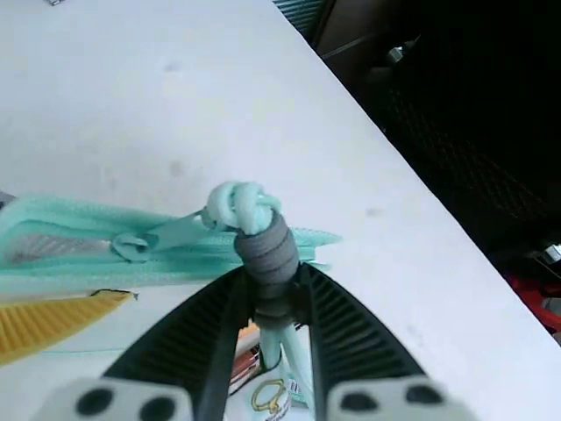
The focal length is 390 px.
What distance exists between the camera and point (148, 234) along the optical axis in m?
0.149

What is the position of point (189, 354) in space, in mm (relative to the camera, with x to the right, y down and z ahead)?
(-23, 33, 90)

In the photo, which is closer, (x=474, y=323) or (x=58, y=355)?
(x=58, y=355)

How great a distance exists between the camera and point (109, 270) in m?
0.147

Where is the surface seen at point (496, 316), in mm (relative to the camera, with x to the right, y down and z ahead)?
(248, 126, 475)

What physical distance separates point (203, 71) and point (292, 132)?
0.120 metres

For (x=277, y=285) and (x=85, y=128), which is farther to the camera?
(x=85, y=128)

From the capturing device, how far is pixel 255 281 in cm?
13.0

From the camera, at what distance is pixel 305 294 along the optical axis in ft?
0.403

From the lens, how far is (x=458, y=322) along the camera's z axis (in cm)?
44.8

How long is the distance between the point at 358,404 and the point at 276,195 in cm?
34.7

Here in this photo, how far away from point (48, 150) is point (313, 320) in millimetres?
329

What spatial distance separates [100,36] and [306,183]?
0.263 metres

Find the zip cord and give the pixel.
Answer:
[262, 255]

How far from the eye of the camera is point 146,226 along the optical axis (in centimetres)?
15.0

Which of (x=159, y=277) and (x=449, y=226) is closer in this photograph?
(x=159, y=277)

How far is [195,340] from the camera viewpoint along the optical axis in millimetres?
95

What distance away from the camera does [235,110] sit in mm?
440
